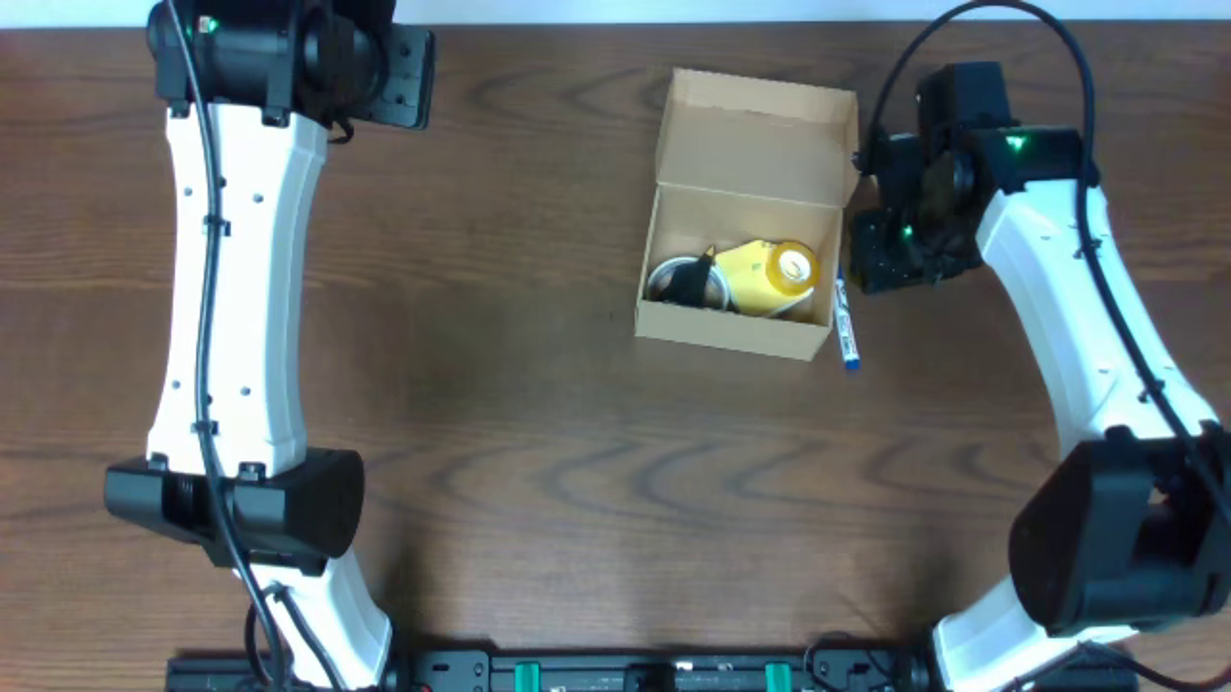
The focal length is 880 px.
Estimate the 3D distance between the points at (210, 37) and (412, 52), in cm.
19.2
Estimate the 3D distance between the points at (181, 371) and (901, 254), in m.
0.53
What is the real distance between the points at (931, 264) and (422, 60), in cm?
41.7
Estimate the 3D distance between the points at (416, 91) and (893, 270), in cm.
40.1
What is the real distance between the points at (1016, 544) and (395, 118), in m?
0.48
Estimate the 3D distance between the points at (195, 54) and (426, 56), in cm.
19.9
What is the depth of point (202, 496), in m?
0.48
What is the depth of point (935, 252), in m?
0.68
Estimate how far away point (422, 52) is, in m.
0.59
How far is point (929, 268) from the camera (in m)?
0.71
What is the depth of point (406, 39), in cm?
58.6
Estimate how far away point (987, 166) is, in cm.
54.4
